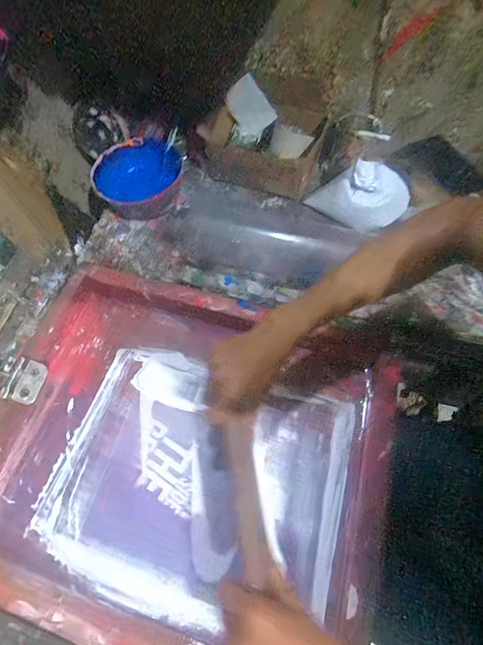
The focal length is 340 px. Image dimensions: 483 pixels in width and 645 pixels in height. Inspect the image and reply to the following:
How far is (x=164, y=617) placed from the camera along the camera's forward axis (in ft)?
1.322

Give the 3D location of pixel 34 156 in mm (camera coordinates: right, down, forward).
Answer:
(-395, -316, 653)

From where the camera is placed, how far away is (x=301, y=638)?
0.292 m

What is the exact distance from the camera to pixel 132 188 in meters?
0.673

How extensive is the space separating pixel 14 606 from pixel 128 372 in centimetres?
30.1

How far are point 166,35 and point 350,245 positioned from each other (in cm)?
44.4

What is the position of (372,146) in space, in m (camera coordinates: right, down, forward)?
(0.246, -0.330, 0.645)

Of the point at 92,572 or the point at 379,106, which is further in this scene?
the point at 379,106

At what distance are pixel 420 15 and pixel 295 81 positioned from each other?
0.270m

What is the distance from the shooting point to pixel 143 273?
2.071 feet

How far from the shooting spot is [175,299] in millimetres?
565

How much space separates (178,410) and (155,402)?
0.126 ft

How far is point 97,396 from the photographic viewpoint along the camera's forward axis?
1.756 feet

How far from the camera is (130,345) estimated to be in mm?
568

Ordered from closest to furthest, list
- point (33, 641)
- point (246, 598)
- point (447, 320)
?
point (246, 598)
point (33, 641)
point (447, 320)

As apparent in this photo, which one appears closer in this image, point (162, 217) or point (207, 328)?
point (207, 328)

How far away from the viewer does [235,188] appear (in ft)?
2.257

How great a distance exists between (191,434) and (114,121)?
638 mm

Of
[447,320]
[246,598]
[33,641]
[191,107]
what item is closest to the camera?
[246,598]

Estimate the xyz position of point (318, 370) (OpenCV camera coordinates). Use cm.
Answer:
(11.7, 7.1, 51.5)

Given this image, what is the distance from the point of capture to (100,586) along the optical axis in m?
0.420

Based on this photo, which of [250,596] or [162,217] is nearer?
[250,596]

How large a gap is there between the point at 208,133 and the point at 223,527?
0.650 m
